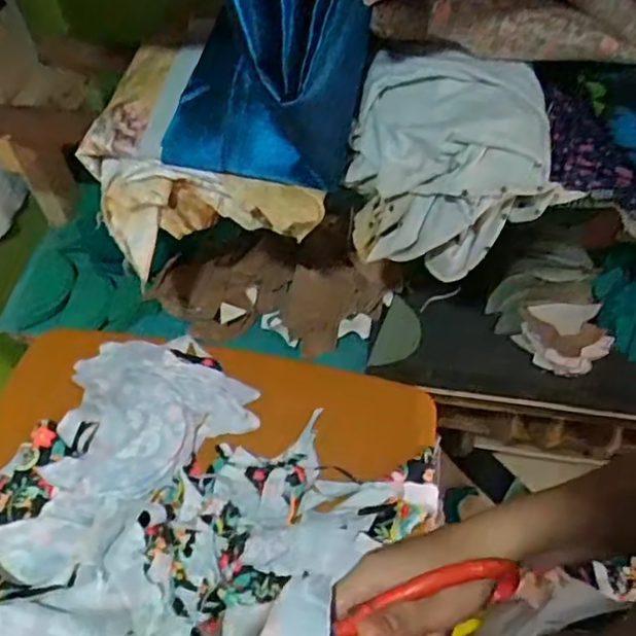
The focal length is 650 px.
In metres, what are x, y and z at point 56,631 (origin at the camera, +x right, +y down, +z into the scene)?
(-0.214, 0.256, 0.534)

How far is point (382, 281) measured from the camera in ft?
2.764

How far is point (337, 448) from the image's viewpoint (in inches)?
28.90

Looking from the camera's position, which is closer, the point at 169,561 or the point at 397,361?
the point at 169,561

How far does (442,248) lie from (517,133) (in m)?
0.135

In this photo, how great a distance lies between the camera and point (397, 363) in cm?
81.2

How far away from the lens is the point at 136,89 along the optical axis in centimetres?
66.1

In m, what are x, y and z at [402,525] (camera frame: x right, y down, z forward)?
(0.077, 0.188, 0.592)

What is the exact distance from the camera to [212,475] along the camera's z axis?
64.3 cm

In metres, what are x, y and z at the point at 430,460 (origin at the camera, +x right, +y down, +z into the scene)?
(0.109, 0.138, 0.634)

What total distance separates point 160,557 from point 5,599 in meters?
0.131

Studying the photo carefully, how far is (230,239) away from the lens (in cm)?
89.3

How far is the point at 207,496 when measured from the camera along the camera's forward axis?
62.8 cm

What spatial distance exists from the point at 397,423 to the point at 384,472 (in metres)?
0.059

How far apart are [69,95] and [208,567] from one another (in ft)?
2.115

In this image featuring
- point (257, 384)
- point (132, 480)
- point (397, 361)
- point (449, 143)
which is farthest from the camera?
point (397, 361)

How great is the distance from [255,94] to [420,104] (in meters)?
0.150

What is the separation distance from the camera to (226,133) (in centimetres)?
61.2

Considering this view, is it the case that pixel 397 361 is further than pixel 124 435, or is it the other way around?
pixel 397 361

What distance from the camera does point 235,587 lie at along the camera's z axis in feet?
1.876

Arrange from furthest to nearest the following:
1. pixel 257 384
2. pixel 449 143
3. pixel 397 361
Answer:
pixel 397 361 → pixel 257 384 → pixel 449 143

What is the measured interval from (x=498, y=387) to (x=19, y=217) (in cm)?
74.8

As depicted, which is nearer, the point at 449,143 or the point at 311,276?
the point at 449,143
